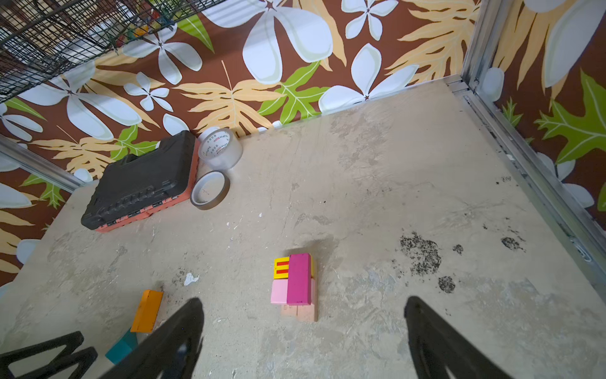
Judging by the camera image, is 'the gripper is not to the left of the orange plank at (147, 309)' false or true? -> true
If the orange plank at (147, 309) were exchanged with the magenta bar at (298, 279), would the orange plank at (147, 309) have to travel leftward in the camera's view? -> no
